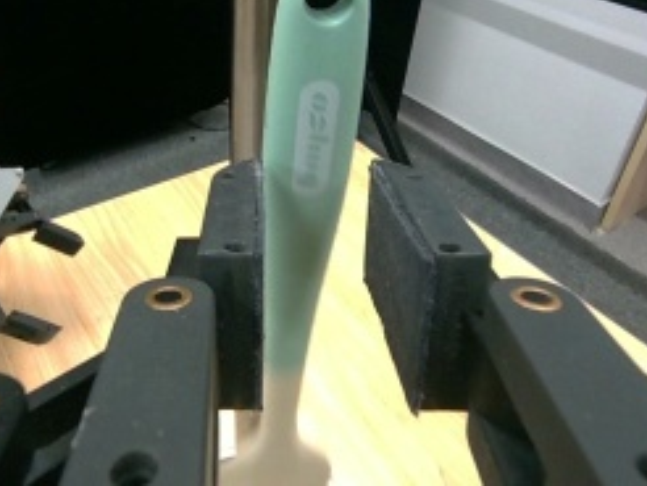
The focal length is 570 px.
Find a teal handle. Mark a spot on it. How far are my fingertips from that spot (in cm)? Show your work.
Where the fingertips would meet: at (312, 203), depth ≈ 11.2 cm
Teal handle: at (319, 35), depth ≈ 8.7 cm
Forward = object depth - fingertip depth = 8.7 - 11.2 = -2.5 cm
Right of the fingertips ≈ -0.1 cm
Down from the fingertips ≈ -2.7 cm
Straight-line distance = sqrt(forward^2 + right^2 + down^2) = sqrt((-2.5)^2 + (-0.1)^2 + (-2.7)^2) = 3.7 cm
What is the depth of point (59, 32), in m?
1.480
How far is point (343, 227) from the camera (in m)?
0.636
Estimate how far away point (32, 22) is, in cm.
142.7
